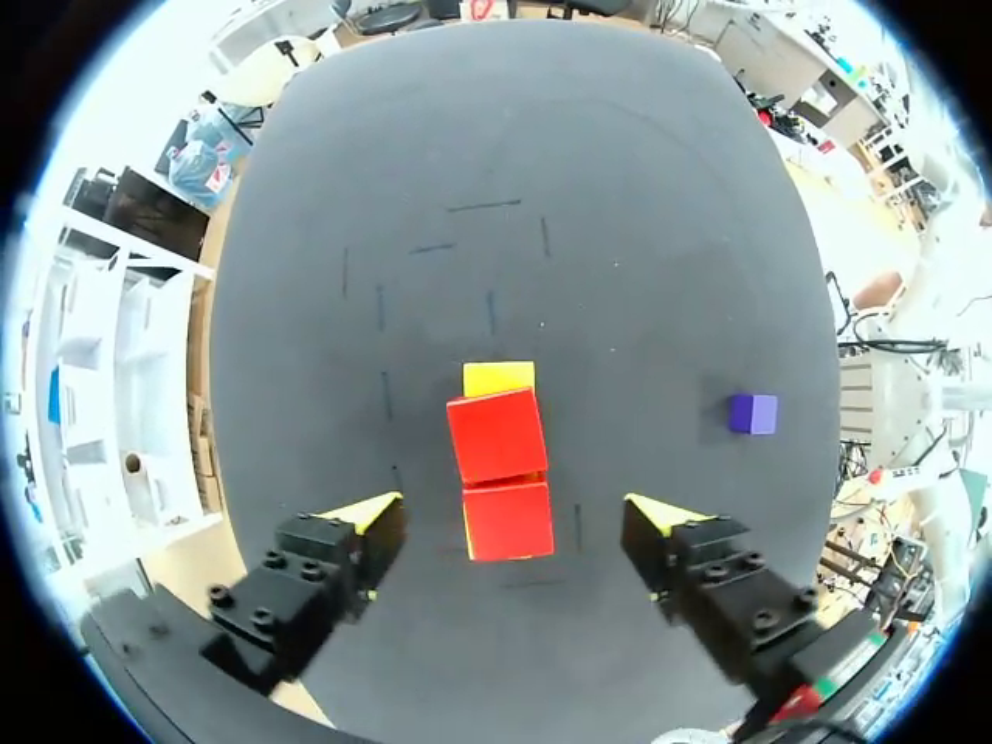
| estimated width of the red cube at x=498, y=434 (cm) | 3.0 |
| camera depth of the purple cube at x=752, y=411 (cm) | 19.7 |
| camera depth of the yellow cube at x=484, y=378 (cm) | 14.0 |
